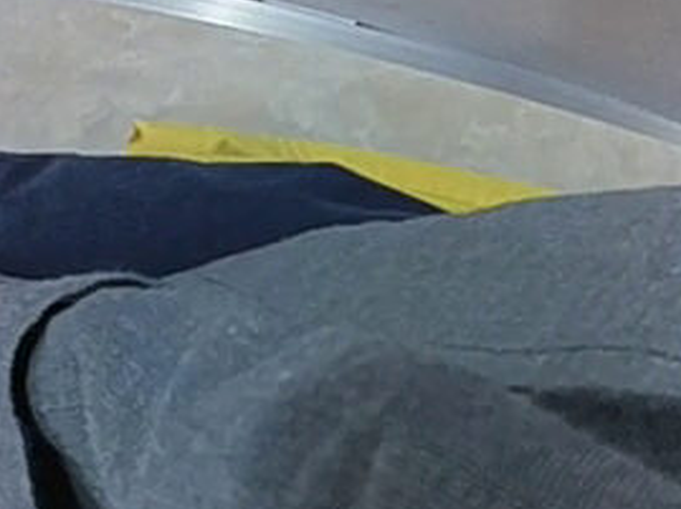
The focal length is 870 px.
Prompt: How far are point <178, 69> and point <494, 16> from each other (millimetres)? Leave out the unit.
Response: 132

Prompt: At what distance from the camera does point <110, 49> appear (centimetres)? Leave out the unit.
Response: 35.2

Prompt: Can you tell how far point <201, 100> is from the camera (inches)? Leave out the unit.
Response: 13.7

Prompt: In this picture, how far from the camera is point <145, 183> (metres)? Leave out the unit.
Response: 0.254

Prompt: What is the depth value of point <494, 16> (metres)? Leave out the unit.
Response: 0.347

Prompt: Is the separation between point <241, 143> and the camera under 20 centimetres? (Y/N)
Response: N

